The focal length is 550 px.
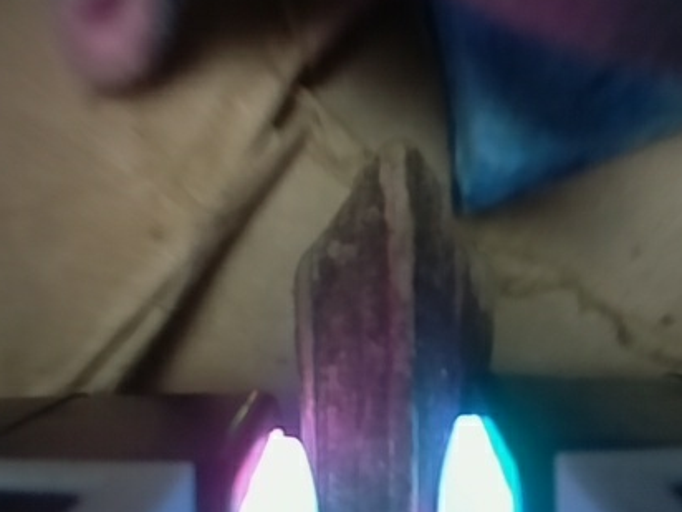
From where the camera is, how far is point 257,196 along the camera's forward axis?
0.232 feet

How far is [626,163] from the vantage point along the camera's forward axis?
0.220 feet

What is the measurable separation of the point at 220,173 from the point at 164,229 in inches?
0.42

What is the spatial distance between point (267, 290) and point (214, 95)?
0.087 ft

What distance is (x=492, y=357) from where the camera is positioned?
0.071 m

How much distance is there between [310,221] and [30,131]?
0.041 meters

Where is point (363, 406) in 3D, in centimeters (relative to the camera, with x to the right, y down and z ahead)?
(0.2, 1.7, 6.1)

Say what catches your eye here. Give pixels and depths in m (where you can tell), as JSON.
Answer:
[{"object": "wood chip", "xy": [389, 376], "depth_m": 0.060}, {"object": "blue sponge", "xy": [561, 120]}]

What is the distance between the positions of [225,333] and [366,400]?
0.023m

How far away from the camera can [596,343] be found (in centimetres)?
7.0

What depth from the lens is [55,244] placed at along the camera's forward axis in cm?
7.5

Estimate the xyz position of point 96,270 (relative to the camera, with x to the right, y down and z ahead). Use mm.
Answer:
(-33, 2, 74)

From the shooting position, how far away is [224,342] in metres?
0.074

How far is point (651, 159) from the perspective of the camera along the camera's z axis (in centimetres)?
6.7

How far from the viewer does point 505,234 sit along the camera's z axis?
70 mm
